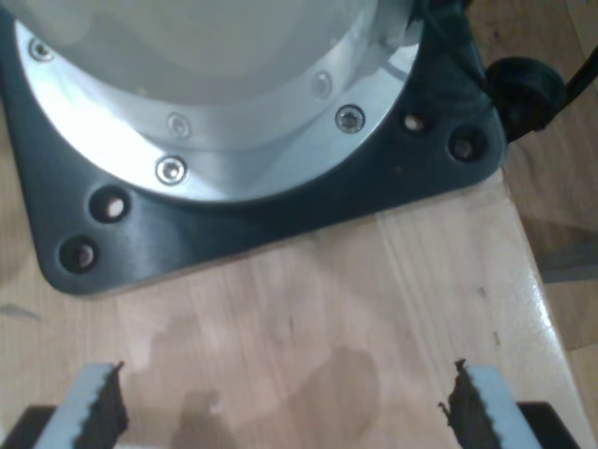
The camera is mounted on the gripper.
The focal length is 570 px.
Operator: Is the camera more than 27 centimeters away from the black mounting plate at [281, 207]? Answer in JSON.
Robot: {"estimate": false}
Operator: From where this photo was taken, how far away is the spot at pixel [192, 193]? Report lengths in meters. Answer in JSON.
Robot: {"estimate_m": 0.164}
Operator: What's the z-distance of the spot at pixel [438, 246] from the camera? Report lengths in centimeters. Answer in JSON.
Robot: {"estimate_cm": 17.7}
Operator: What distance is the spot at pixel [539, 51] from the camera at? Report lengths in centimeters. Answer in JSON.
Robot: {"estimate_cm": 98.8}
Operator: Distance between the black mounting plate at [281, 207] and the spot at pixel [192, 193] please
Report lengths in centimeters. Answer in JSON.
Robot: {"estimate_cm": 2.7}
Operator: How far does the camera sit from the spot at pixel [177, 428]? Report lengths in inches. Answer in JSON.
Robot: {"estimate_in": 6.7}
